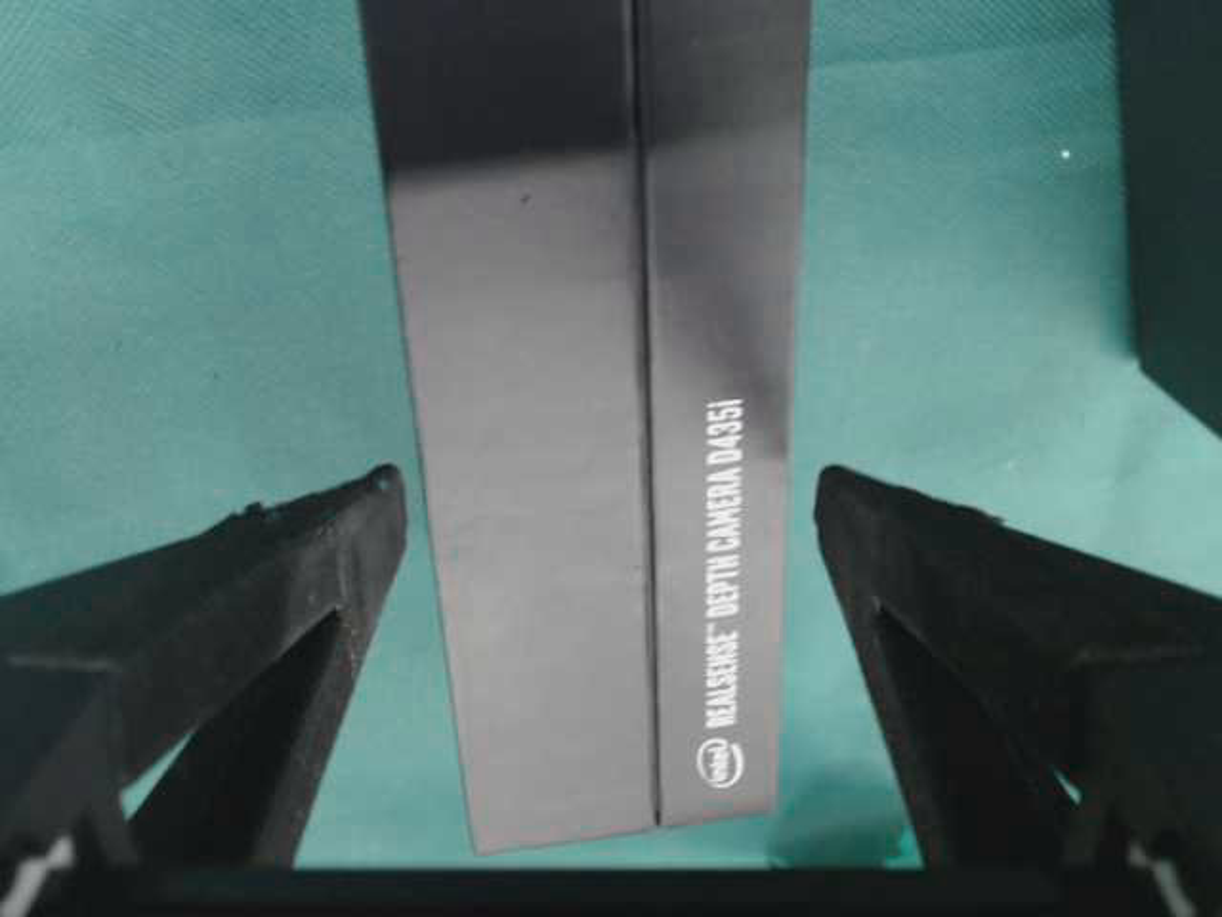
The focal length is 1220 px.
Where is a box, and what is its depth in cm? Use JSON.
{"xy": [592, 157], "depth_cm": 13.8}
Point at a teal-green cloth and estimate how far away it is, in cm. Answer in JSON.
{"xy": [201, 348], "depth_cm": 23.9}
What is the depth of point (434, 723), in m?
0.304
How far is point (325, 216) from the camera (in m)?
0.230
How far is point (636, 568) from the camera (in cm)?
17.0
